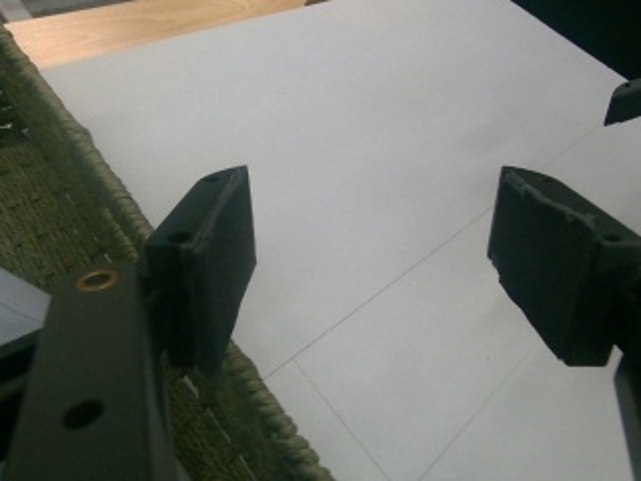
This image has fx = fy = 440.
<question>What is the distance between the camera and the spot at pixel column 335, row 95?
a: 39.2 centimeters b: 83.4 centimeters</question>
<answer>a</answer>
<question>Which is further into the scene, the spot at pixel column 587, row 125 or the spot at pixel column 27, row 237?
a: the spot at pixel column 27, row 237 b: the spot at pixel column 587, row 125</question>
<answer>b</answer>
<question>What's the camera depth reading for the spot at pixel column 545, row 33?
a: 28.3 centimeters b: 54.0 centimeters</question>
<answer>b</answer>
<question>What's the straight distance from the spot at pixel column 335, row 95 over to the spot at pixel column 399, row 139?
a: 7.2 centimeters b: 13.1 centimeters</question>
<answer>a</answer>
